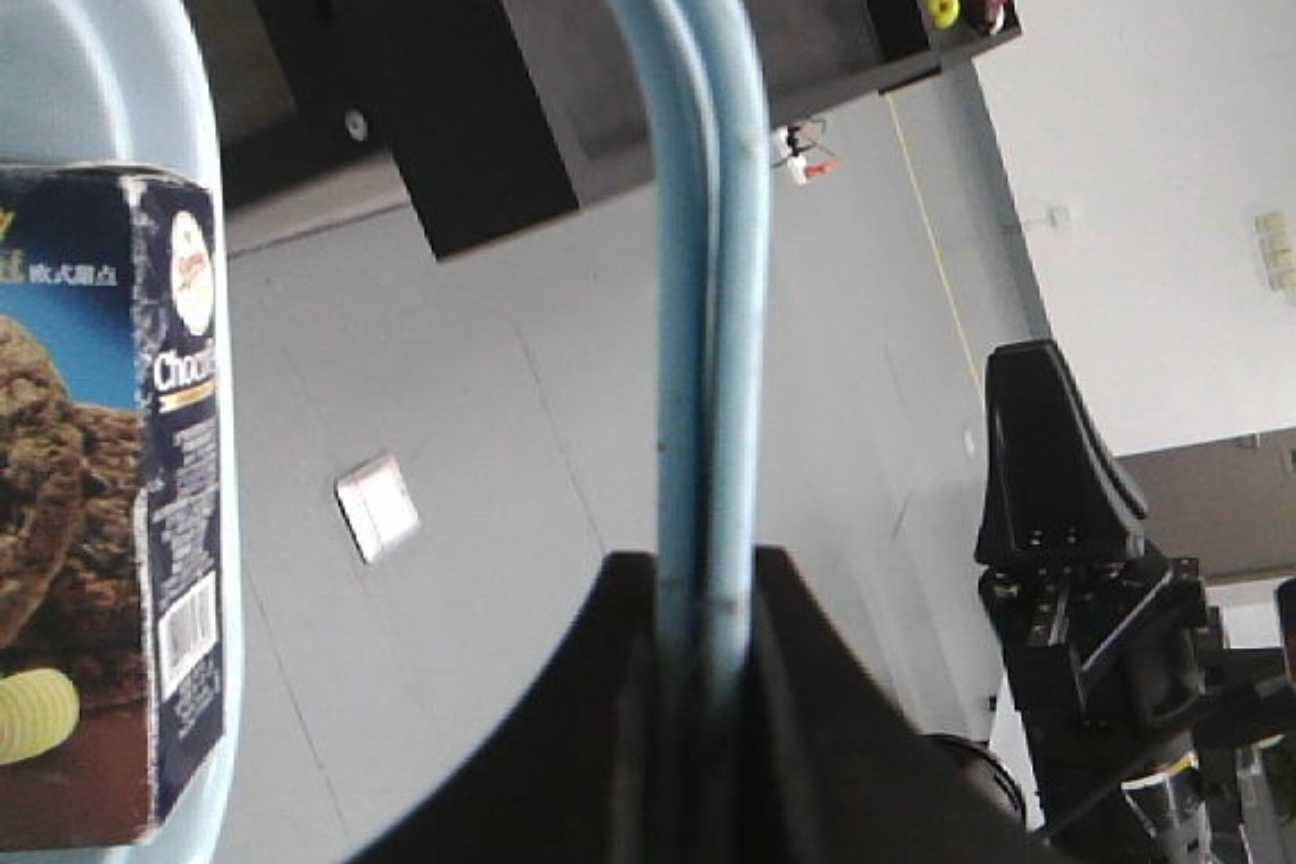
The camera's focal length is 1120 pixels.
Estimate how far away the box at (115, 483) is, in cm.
20.0
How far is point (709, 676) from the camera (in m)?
0.100
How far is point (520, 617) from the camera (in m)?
1.733
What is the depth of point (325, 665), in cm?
136.4
